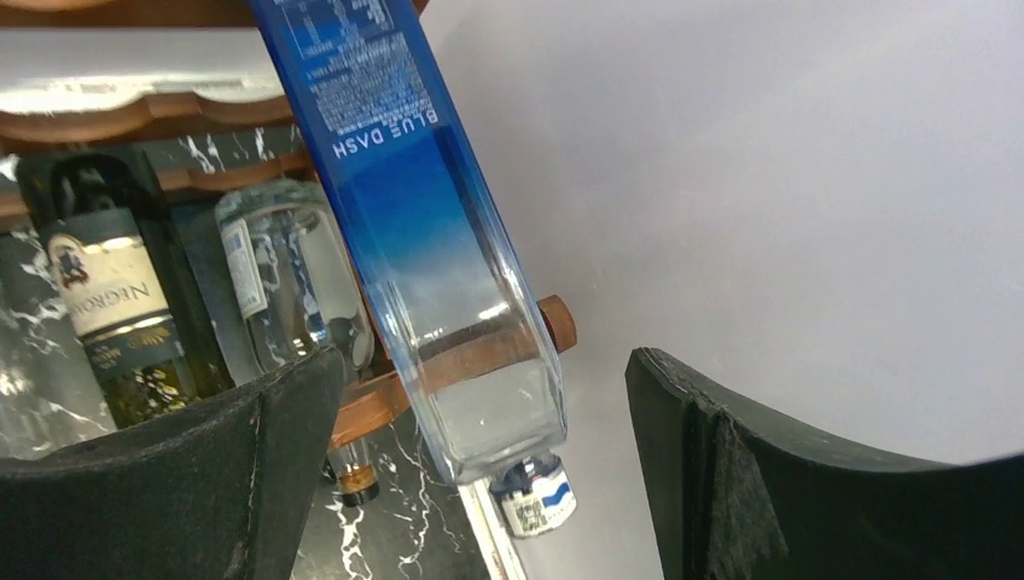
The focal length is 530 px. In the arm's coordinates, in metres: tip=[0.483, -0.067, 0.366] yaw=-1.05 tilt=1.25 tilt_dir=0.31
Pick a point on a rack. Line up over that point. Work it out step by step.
Rack: pixel (164, 115)
Spot straight below the gripper: (401, 387)
Gap right in the image ≈ -0.108 m
Gap up in the image ≈ 0.165 m
Image right, in the arm's axes = (cos(yaw), sin(yaw)) = (cos(-1.05), sin(-1.05)) = (0.498, -0.867)
Image up, in the arm's axes = (-sin(yaw), cos(yaw)) = (0.867, 0.498)
Move = gap right × image right + gap up × image up = -0.108 × (0.498, -0.867) + 0.165 × (0.867, 0.498) = (0.089, 0.176) m
Goal = tip + move = (0.483, -0.067) + (0.089, 0.176) = (0.572, 0.109) m
Distance to move = √(0.089² + 0.176²) = 0.197 m
Already lined up (within 0.02 m)? 0.197 ≥ 0.02, so no
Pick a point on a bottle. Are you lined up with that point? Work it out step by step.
Bottle: pixel (91, 190)
Spot straight below the gripper: (401, 387)
Gap right in the image ≈ -0.144 m
Gap up in the image ≈ 0.138 m
Image right, in the arm's axes = (cos(yaw), sin(yaw)) = (cos(-1.05), sin(-1.05)) = (0.498, -0.867)
Image up, in the arm's axes = (-sin(yaw), cos(yaw)) = (0.867, 0.498)
Move = gap right × image right + gap up × image up = -0.144 × (0.498, -0.867) + 0.138 × (0.867, 0.498) = (0.048, 0.194) m
Goal = tip + move = (0.483, -0.067) + (0.048, 0.194) = (0.531, 0.127) m
Distance to move = √(0.048² + 0.194²) = 0.200 m
Lined up (within 0.02 m)? 0.200 ≥ 0.02, so no
